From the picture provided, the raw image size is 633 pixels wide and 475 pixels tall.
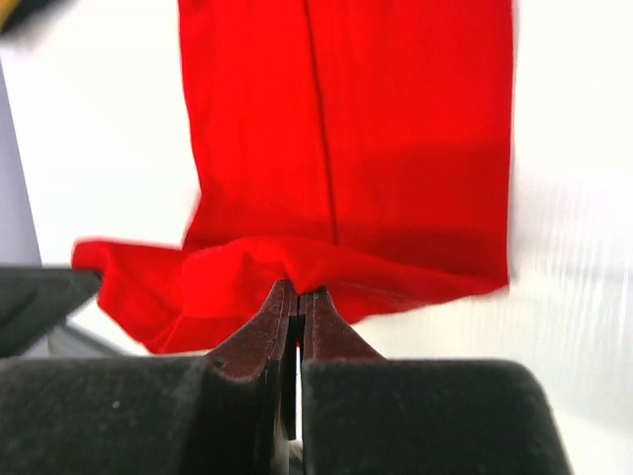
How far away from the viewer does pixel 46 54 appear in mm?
460

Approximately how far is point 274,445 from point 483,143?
0.583 ft

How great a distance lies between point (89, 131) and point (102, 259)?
263mm

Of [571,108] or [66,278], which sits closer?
[571,108]

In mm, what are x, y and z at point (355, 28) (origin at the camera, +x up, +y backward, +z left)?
(120, -219, -21)

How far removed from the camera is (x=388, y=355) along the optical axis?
254 millimetres

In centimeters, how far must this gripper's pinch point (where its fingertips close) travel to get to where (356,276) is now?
2.2

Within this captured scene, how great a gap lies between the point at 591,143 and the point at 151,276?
0.24 meters

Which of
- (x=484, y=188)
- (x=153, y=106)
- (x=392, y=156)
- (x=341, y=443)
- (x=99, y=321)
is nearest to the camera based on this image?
(x=341, y=443)

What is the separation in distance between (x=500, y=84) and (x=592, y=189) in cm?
6.4

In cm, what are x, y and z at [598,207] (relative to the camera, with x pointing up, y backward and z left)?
(1.4, -17.1, -12.5)

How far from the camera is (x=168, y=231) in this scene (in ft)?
1.23

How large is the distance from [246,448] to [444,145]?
0.18m

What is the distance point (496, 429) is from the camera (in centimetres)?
3.0

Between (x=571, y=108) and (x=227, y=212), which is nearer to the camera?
(x=571, y=108)

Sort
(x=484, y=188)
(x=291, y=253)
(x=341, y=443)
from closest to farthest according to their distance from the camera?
(x=341, y=443)
(x=291, y=253)
(x=484, y=188)

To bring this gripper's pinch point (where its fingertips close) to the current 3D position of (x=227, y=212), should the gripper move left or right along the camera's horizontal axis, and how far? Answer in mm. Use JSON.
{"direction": "left", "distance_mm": 68}

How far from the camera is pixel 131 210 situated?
41.1cm

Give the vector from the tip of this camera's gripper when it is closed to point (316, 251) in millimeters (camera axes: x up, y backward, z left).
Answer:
(15, -1, -5)

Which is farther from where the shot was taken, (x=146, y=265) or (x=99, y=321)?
(x=99, y=321)

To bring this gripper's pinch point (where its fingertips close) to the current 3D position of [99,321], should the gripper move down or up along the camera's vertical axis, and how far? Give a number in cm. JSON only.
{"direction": "down", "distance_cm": 9.0}

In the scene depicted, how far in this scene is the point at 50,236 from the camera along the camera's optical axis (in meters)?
0.56

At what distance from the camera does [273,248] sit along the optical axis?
148mm

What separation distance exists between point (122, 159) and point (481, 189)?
1.176 feet

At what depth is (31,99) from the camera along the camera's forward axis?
51.3cm

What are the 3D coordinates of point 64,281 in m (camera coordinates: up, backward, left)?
(-0.026, -0.234, 0.155)

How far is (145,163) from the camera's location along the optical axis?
1.237ft
